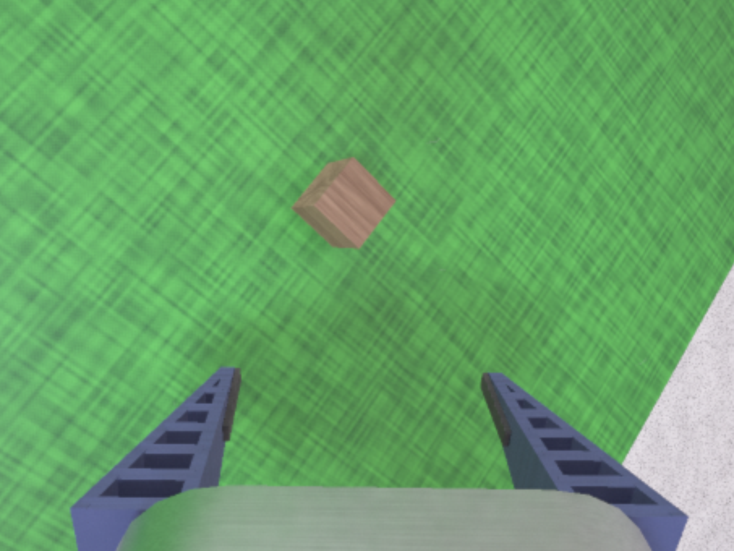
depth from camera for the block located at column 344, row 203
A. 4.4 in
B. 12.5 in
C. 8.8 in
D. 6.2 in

C

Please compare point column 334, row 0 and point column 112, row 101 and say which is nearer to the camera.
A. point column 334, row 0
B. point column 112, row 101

B

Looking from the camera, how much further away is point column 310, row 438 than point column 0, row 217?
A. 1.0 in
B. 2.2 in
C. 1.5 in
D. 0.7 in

B

